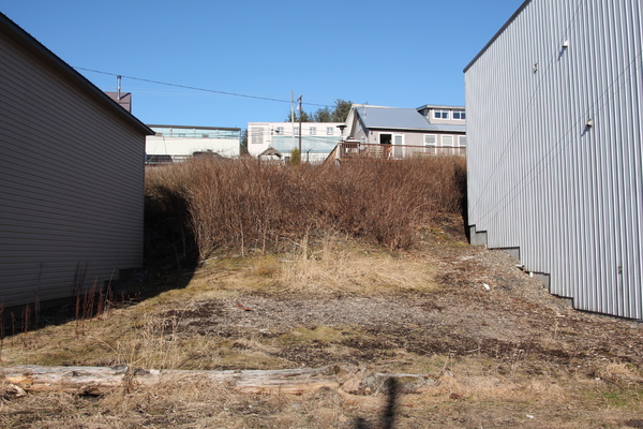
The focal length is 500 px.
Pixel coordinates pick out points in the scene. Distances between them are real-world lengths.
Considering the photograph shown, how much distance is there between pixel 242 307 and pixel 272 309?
2.02ft

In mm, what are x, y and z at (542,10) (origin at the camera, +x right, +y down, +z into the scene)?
(5092, -4697, 11391)

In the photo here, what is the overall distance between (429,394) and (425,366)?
3.01ft

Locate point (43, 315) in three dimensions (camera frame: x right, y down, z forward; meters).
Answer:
(-5.05, 1.84, 8.99)

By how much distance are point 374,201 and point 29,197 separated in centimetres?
1024

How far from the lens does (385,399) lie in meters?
4.96

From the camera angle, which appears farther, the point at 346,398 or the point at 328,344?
the point at 328,344

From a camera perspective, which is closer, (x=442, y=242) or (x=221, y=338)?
(x=221, y=338)

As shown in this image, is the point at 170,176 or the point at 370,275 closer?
the point at 370,275

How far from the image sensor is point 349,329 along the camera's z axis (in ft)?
26.2

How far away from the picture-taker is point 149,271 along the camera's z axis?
14.7 meters

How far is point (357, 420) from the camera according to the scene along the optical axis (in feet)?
14.4

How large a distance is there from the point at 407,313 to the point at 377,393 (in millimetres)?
4346

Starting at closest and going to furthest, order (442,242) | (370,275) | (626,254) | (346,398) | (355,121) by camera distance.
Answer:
1. (346,398)
2. (626,254)
3. (370,275)
4. (442,242)
5. (355,121)

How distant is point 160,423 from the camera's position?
425 centimetres

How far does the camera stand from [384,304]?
10094mm

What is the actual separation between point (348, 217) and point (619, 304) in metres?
9.28

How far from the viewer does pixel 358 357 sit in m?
6.40

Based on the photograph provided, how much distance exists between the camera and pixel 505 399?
197 inches

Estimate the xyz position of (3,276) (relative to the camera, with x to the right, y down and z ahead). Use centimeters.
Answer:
(-529, 103, 825)

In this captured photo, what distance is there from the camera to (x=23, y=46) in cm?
882

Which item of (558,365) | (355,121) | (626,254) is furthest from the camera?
(355,121)

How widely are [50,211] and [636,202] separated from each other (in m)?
10.7
